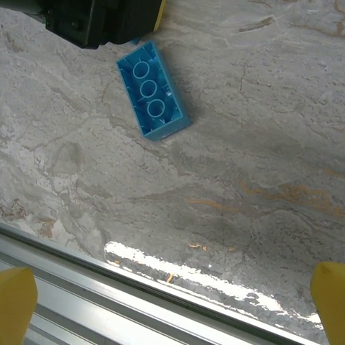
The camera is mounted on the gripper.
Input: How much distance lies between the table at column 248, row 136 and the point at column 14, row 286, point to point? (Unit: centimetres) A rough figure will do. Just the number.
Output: 16
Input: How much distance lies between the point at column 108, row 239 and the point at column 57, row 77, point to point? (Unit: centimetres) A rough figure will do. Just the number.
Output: 15
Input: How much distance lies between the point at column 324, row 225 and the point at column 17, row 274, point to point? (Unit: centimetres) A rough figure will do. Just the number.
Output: 17
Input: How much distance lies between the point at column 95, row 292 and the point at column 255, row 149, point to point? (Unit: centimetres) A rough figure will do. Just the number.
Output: 17
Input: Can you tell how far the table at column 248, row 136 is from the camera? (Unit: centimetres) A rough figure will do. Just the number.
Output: 19
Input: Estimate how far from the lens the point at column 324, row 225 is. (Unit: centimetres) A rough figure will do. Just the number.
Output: 17
